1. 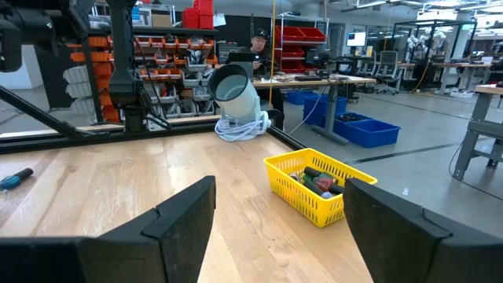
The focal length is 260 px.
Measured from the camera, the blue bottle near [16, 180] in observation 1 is 17.7 inches away.
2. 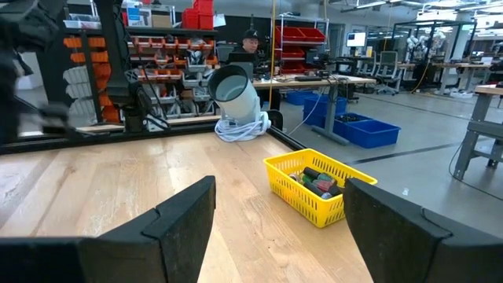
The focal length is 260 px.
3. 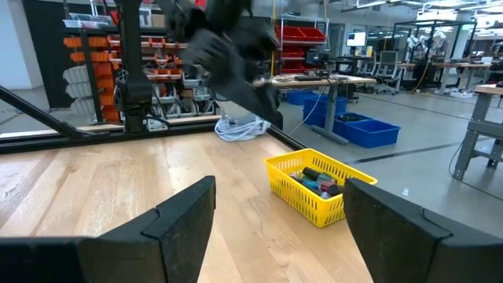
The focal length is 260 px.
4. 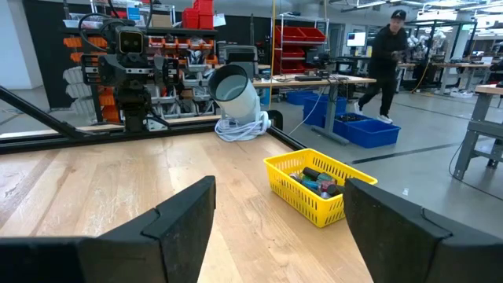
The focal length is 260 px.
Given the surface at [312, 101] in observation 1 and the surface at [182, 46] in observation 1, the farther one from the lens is the surface at [312, 101] in observation 1.
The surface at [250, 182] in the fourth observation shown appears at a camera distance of 18.9 inches.
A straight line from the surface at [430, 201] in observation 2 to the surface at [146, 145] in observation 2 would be 79.5 inches long.
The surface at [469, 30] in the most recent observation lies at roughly 186.7 inches from the camera.
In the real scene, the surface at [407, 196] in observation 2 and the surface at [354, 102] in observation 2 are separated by 131.9 inches, point to point.
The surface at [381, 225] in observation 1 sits 3.1 inches from the camera.
